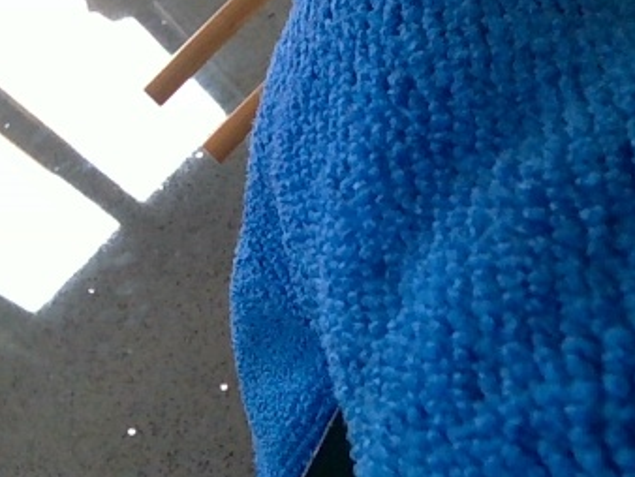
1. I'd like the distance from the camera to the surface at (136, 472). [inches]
Depth: 17.6 in.
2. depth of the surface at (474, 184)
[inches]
Somewhere near 2.6 in.
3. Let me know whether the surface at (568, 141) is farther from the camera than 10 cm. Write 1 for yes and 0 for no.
0
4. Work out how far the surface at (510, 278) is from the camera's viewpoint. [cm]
Approximately 6.0 cm.
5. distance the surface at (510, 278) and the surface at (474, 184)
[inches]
0.4 in
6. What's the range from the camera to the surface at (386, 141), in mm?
Depth: 69 mm.
